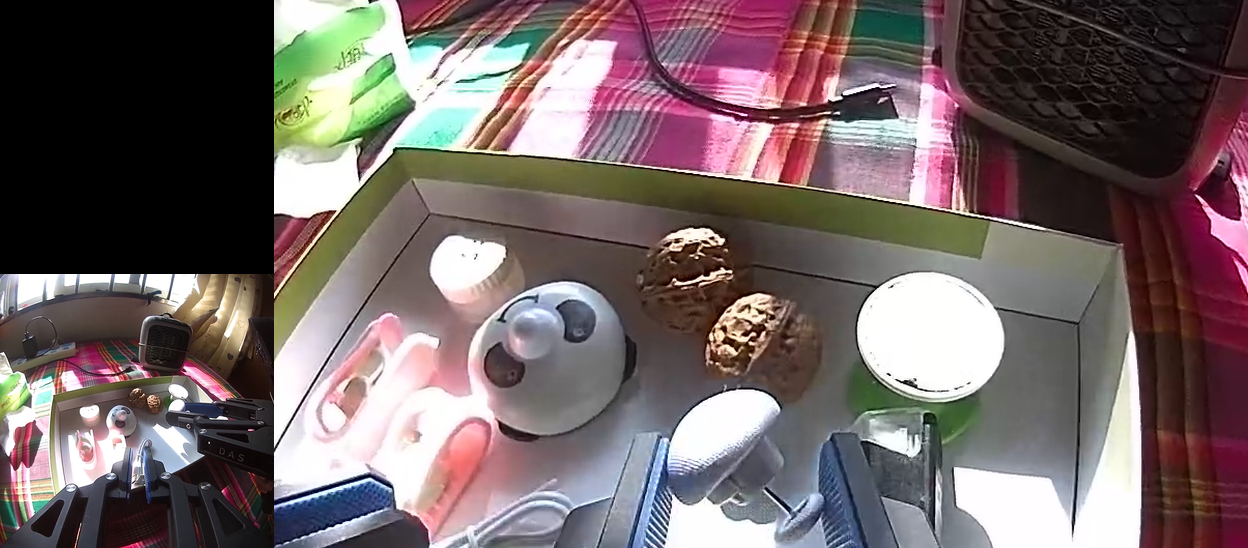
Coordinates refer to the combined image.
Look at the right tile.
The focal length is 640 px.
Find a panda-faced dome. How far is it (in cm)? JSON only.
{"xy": [549, 360], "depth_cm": 16.3}
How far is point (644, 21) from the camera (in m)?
0.304
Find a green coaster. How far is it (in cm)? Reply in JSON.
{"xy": [930, 339], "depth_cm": 14.0}
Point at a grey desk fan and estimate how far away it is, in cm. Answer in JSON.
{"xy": [1107, 2], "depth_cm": 16.3}
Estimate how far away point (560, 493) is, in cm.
15.7
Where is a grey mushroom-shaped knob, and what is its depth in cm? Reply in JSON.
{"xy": [724, 438], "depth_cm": 11.0}
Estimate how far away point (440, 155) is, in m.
0.204
